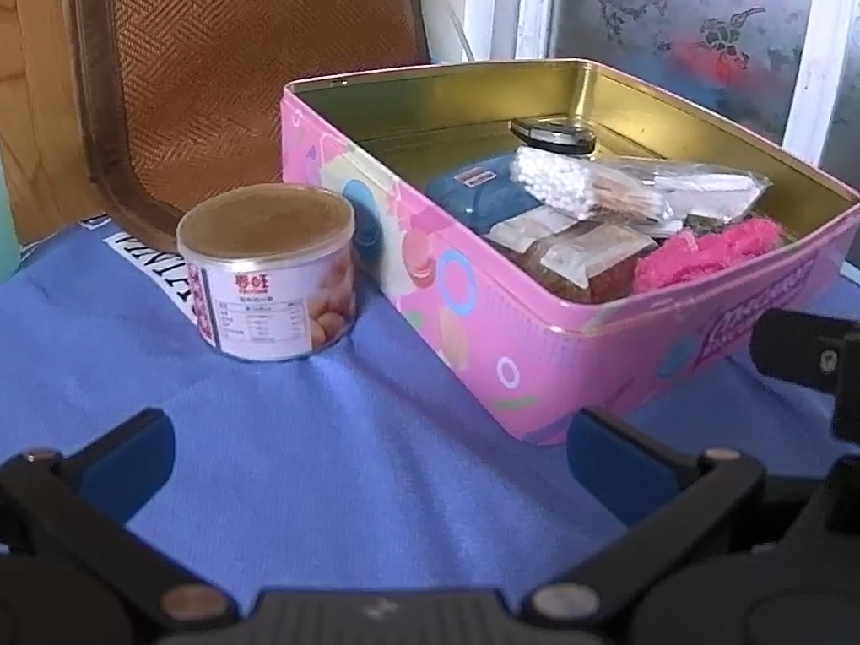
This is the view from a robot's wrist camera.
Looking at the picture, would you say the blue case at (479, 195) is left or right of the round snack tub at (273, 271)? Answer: Right.
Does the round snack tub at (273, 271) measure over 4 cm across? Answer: Yes.
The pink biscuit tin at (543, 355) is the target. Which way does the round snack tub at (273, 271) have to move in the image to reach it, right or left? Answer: Right.
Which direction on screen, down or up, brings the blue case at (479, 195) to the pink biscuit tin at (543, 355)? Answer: Down.
